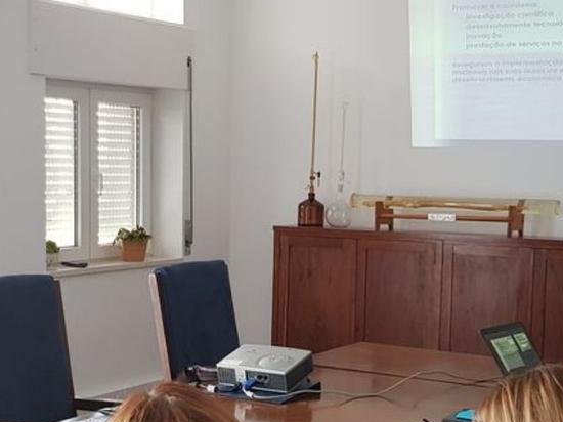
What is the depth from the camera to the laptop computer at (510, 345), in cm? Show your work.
Edges: (499, 324), (522, 370)
Physical size parallel to the image plane ≈ 16.1 cm
Apparent size = √((522 − 499)² + (370 − 324)²) = 51 px
Focal length ≈ 1130 px
Depth = focal length × physical size / apparent size = 1130 × 16.1 / 51 = 356.7 cm
